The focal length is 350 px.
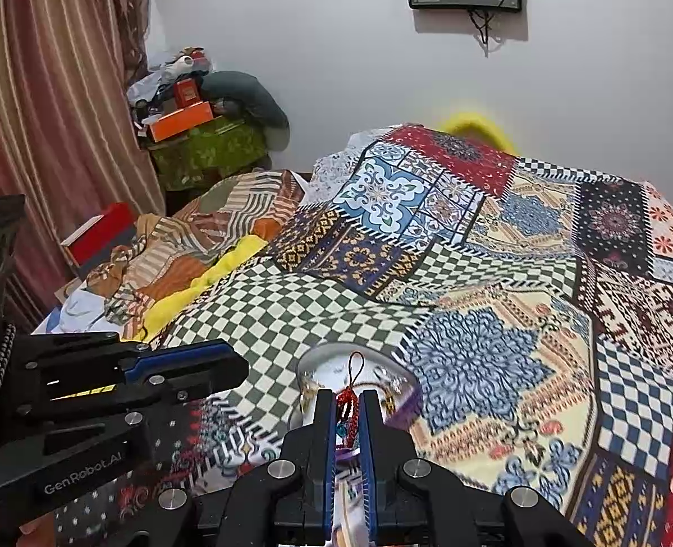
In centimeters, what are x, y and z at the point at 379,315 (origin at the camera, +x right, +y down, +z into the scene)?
(4.3, 4.2, 34.6)

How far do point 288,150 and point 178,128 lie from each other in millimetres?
603

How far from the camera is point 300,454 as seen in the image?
82 mm

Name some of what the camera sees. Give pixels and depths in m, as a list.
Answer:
- box (410, 403): 0.227 m

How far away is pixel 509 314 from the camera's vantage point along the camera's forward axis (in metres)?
0.304

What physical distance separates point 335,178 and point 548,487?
0.540 m

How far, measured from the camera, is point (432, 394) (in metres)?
0.256

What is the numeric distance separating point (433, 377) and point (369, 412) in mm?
185

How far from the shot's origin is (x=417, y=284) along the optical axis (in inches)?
16.43

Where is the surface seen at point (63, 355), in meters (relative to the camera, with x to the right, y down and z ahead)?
(-0.138, 0.036, 0.131)

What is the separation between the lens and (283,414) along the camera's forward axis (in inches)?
10.75

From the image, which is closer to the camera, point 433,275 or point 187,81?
point 433,275

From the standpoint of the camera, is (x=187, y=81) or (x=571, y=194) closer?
(x=571, y=194)

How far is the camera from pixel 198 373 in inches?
5.75

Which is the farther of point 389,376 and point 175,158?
point 175,158

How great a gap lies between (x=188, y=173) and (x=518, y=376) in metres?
1.629

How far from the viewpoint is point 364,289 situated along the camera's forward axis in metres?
0.406

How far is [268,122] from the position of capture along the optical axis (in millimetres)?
1584
